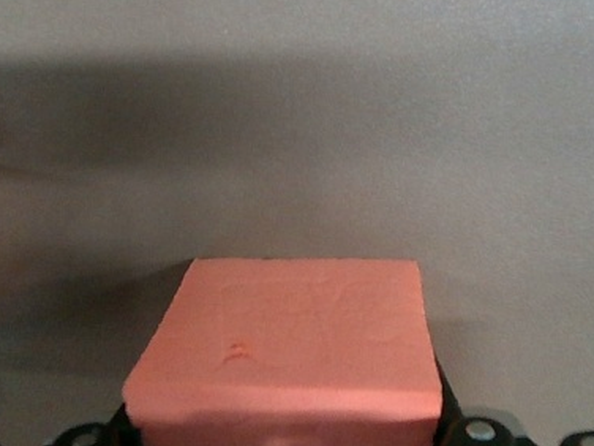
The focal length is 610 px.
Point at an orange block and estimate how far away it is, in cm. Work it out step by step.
Position in the image: (283, 385)
Edges: (124, 391), (439, 391)
Size in pixels = 439 - 124 = 315 px
Physical size ≈ 6.0 cm
Depth = focal length · physical size / size in pixels = 610 · 6.0 / 315 = 11.6 cm
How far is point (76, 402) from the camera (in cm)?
18.2
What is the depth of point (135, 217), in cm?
16.7
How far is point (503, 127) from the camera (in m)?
0.16
